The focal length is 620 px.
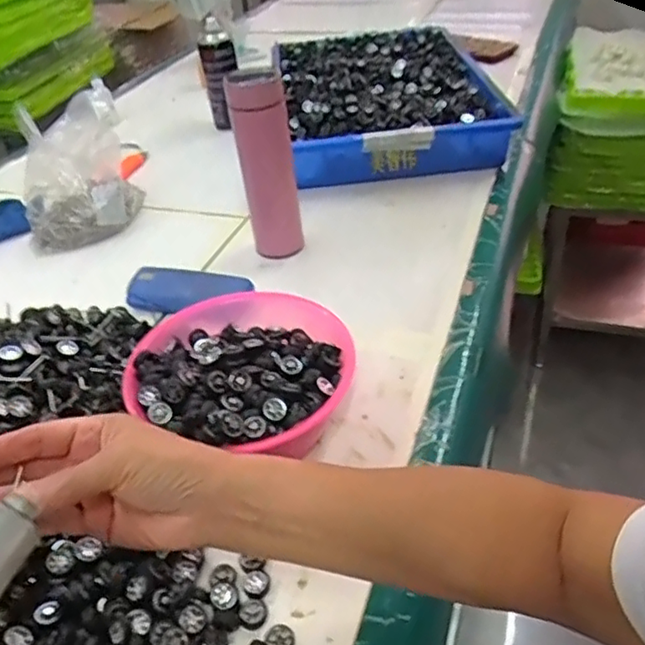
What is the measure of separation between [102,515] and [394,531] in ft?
0.561

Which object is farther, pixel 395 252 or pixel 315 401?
pixel 395 252

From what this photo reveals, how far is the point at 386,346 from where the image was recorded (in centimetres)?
65.7

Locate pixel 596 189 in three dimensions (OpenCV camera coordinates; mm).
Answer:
(681, -331, 1533)

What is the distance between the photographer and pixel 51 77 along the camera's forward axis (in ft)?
7.516

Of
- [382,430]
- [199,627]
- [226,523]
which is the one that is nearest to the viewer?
[226,523]

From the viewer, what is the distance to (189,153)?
1.102 meters

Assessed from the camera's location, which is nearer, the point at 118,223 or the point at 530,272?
the point at 118,223

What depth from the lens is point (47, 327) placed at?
2.057ft

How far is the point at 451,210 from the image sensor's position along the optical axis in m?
0.801

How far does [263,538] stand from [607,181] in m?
1.437

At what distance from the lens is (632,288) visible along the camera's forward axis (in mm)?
1918

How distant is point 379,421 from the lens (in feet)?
1.851

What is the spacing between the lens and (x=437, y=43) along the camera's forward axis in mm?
1309

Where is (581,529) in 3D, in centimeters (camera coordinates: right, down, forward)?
(14.8, 11.8, 35.4)

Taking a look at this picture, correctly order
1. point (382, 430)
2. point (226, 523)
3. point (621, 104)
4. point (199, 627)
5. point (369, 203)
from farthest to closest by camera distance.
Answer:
point (621, 104), point (369, 203), point (382, 430), point (199, 627), point (226, 523)

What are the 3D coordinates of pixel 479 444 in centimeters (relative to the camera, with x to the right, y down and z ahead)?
(31.1, 24.3, 122.8)

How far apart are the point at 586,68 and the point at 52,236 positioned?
1.429 metres

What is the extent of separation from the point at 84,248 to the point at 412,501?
0.676 m

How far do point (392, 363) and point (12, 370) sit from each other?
0.356 meters

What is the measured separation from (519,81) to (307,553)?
1.302 metres

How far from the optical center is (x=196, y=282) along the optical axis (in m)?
0.726

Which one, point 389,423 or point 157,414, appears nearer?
point 157,414
